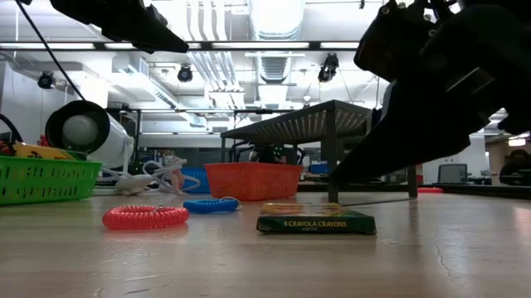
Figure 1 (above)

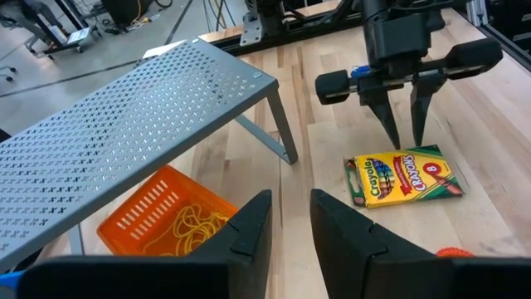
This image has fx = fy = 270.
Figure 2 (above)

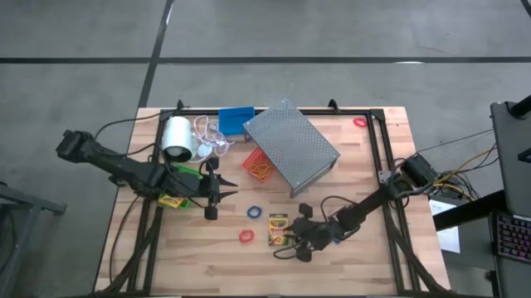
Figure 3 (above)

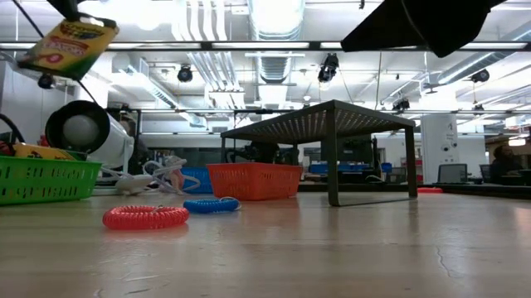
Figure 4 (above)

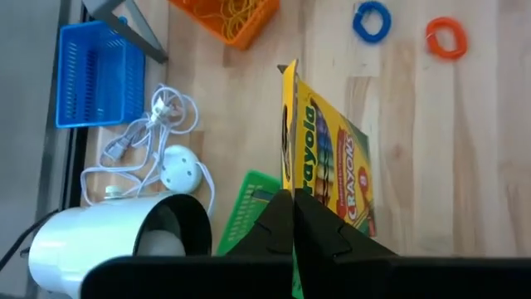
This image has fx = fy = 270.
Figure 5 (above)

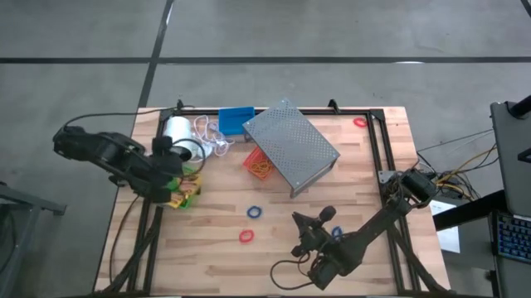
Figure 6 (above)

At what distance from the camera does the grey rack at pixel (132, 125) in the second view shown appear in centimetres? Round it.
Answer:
approximately 27 cm
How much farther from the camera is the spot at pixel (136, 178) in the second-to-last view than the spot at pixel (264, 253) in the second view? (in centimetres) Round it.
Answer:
31 cm
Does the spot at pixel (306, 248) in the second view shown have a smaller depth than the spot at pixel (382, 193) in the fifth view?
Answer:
yes
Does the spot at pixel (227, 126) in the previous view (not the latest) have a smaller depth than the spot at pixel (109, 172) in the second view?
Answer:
no
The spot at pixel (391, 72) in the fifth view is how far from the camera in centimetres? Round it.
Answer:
approximately 34 cm
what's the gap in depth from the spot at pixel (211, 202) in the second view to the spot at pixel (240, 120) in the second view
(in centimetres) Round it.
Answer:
approximately 15 cm
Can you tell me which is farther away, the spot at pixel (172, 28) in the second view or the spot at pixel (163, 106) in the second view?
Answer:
the spot at pixel (172, 28) in the second view
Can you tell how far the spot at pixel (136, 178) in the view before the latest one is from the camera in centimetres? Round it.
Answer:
approximately 39 cm
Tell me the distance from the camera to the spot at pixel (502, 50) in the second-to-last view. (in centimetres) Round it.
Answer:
approximately 31 cm
